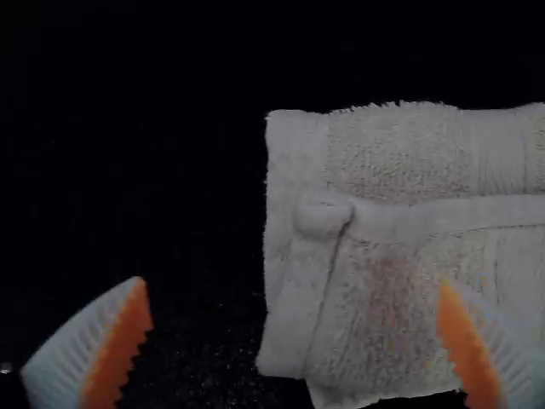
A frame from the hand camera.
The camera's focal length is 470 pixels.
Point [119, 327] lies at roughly 109 mm from the camera.
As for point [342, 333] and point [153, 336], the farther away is point [153, 336].
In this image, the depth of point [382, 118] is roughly 139 mm.
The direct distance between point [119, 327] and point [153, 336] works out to 66 mm.
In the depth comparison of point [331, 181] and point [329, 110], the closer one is point [331, 181].
